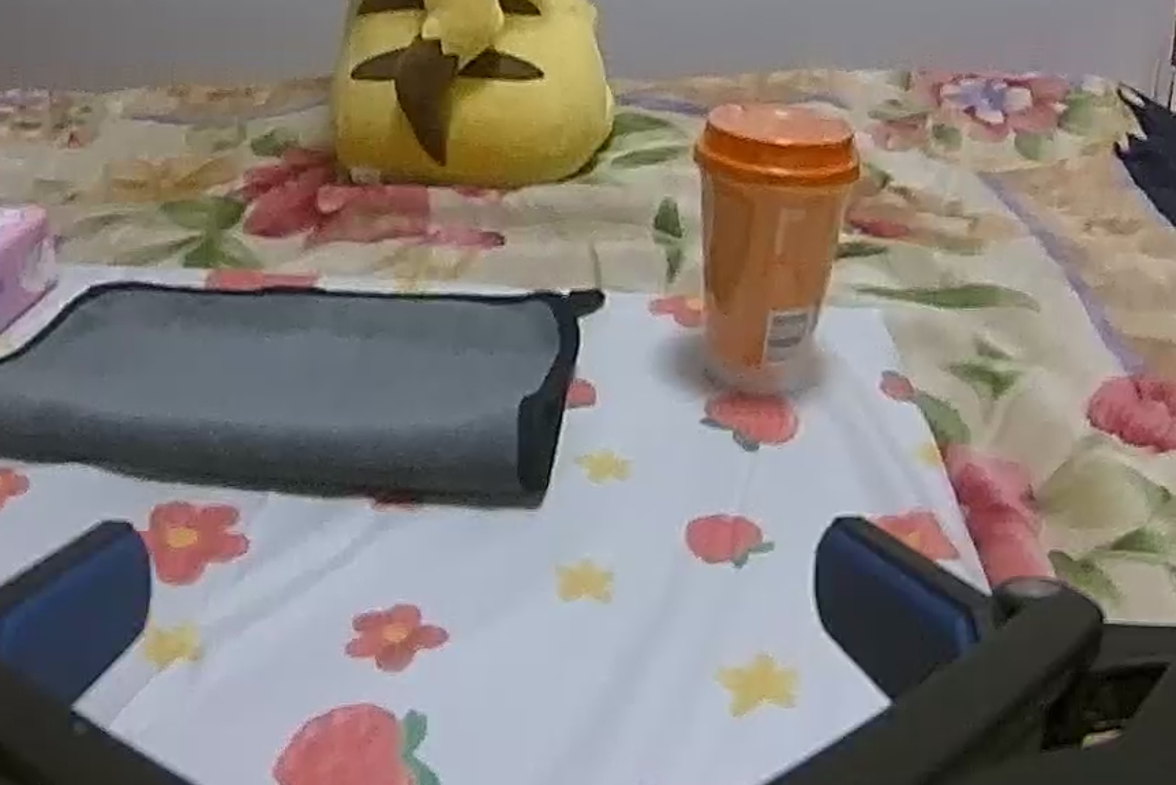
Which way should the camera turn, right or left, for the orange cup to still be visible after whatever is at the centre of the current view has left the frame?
right
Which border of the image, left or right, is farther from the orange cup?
left
